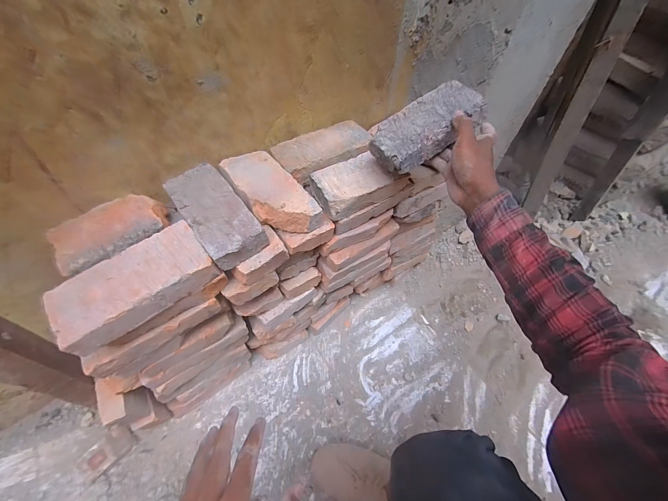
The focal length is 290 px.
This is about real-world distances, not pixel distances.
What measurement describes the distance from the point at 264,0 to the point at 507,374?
92.4 centimetres

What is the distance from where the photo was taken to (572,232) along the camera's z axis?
3.348 feet

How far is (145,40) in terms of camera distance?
343 millimetres

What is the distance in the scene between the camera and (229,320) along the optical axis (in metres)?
0.538

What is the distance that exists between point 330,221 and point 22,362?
480mm

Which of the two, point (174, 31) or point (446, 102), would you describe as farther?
point (446, 102)

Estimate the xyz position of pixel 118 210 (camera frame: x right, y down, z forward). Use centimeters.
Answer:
(-31.9, -5.9, 42.9)

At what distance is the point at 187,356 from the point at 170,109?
1.351 feet

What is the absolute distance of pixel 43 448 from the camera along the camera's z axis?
0.626 meters

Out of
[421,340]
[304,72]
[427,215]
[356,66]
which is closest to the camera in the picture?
[304,72]

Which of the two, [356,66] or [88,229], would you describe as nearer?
[88,229]

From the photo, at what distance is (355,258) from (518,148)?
1.130 metres

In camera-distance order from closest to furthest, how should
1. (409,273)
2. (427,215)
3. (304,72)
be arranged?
(304,72) < (427,215) < (409,273)

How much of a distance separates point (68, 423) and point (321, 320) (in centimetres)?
60.9

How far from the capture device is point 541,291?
12.99 inches

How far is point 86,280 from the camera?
370 millimetres

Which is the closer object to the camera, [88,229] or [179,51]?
[179,51]

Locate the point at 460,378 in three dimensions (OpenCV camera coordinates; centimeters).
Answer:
(32.5, 33.0, 74.7)

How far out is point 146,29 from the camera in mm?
337

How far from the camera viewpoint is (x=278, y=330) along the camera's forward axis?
0.625 metres

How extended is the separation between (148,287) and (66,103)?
23.5 cm

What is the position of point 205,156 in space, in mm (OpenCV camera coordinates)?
(-213, -156, 480)

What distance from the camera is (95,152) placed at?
1.278 feet
